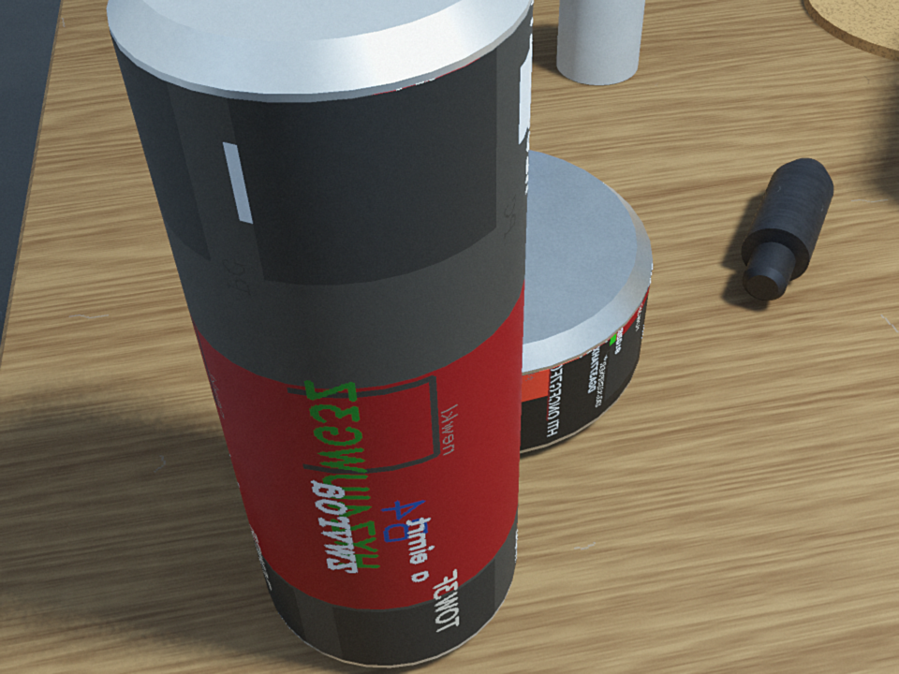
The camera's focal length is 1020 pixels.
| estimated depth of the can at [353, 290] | 5.1 inches |
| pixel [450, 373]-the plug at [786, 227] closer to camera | pixel [450, 373] |
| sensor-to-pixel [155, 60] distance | 4.5 inches |
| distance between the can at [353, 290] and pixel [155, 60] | 1.4 inches |
